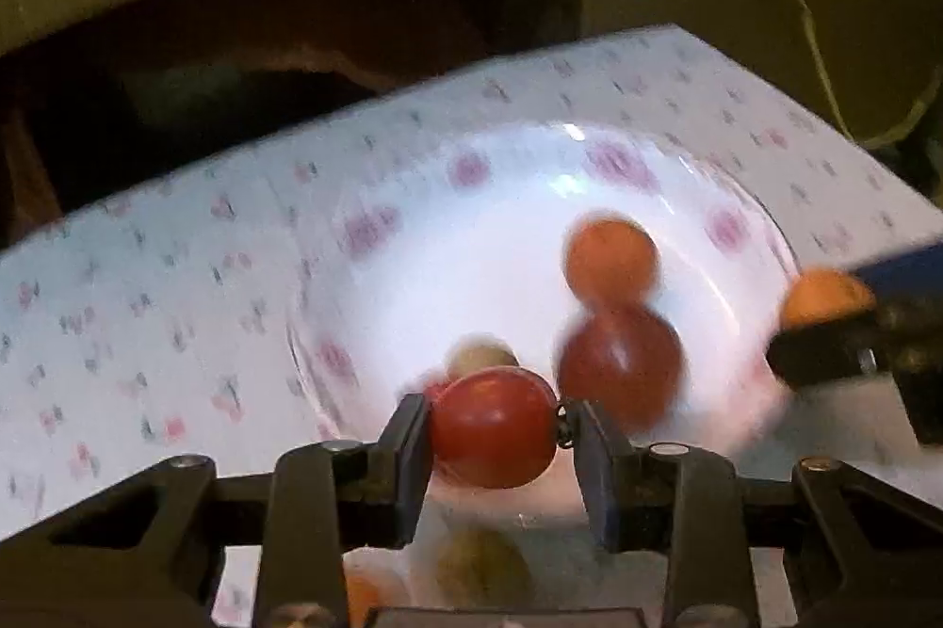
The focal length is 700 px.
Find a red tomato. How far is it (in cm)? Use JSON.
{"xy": [492, 425], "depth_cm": 13.8}
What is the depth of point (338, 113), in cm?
38.3
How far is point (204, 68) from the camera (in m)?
0.369
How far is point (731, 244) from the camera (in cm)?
26.8
